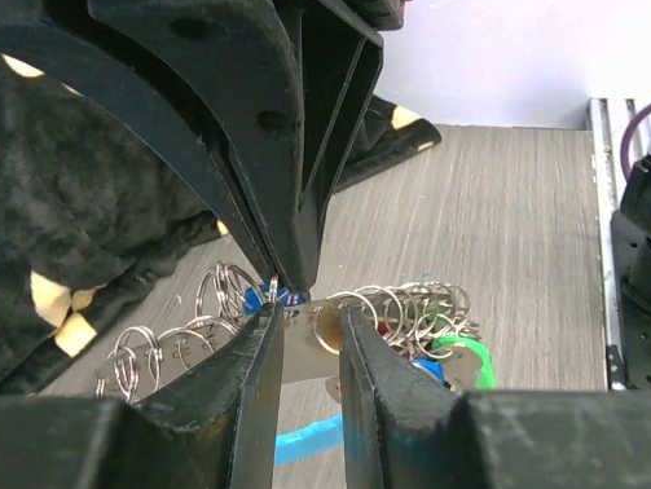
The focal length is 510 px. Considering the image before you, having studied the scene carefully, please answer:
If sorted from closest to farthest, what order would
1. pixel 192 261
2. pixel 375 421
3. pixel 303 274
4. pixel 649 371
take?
pixel 375 421 → pixel 303 274 → pixel 649 371 → pixel 192 261

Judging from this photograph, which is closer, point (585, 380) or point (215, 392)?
point (215, 392)

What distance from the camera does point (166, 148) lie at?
4.52 inches

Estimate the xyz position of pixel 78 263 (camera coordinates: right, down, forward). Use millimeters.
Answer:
(-218, 17, 442)

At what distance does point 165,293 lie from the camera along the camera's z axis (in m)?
0.528

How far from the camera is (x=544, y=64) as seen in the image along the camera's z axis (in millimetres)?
643

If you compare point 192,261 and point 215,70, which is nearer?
point 215,70

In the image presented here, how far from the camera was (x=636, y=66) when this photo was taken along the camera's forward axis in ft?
2.022

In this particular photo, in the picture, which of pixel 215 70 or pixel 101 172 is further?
pixel 101 172

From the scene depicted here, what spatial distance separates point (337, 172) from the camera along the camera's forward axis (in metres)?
0.161

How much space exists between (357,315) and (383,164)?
0.492m

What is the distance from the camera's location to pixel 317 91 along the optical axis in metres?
0.135

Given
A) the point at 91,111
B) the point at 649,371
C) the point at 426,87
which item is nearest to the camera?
the point at 649,371

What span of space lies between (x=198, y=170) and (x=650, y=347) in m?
0.416

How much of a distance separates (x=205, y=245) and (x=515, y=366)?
0.344 metres

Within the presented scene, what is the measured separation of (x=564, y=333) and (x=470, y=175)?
8.76 inches

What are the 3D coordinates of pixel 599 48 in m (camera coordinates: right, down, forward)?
(0.328, -0.234, 0.612)

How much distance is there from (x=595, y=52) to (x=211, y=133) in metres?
0.648

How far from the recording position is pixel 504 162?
59.5 cm

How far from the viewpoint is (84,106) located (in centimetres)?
42.7

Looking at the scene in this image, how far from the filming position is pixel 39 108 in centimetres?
41.2

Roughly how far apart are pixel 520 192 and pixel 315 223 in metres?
0.454

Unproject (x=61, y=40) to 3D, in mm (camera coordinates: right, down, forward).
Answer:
(-40, -31, 76)
